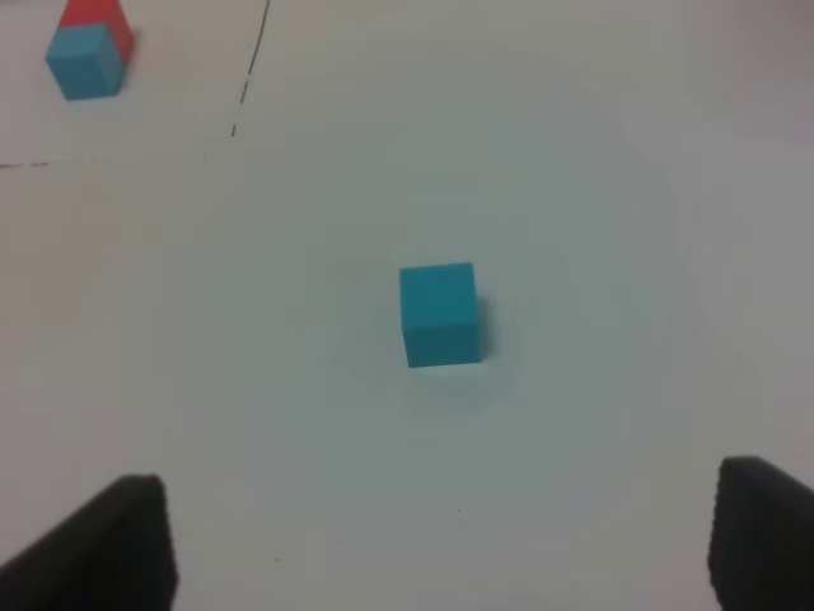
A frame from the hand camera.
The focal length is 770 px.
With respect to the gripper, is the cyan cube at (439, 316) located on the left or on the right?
right

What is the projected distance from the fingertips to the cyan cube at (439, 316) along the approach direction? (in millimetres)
about 274 millimetres

